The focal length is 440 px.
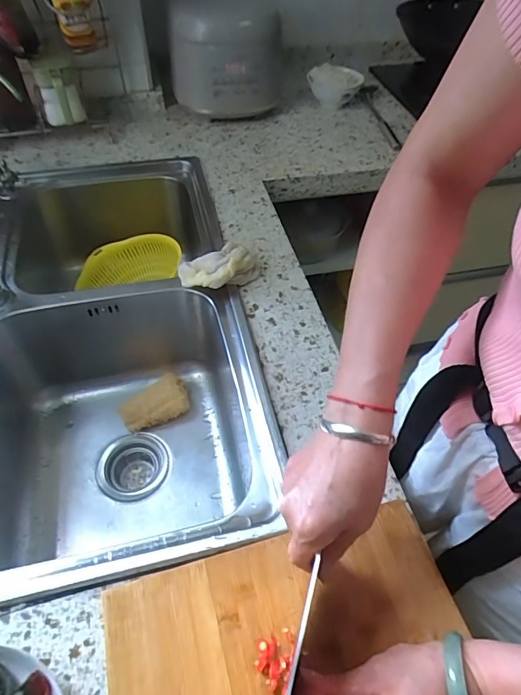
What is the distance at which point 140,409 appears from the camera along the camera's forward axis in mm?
720

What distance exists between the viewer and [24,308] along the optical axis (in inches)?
25.13

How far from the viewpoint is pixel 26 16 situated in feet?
2.520

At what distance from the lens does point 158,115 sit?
99.8 centimetres

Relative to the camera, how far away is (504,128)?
10.82 inches

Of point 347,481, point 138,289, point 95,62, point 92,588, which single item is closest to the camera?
point 347,481

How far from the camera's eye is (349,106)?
105.2 cm

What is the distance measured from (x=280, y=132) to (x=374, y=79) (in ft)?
1.248

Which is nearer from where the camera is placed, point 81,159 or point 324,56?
point 81,159

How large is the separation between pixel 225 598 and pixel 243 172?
28.70 inches

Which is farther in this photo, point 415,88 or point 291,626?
point 415,88

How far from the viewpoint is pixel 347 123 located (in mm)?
1018

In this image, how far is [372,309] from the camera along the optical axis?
1.062 feet

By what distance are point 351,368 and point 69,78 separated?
2.889ft

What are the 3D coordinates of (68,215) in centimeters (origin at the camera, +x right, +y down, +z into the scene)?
(-36.8, -25.2, 84.1)

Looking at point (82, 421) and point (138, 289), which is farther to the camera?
point (82, 421)

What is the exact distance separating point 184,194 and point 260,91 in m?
0.318

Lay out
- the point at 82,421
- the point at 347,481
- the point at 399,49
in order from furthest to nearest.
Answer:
the point at 399,49 → the point at 82,421 → the point at 347,481

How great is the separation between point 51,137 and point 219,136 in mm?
337

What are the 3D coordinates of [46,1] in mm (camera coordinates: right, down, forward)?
(-365, -590, 749)

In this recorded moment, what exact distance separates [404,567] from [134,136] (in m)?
0.914

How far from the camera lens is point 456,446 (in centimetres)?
39.4

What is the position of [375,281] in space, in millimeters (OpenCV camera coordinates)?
(86, -49, 327)
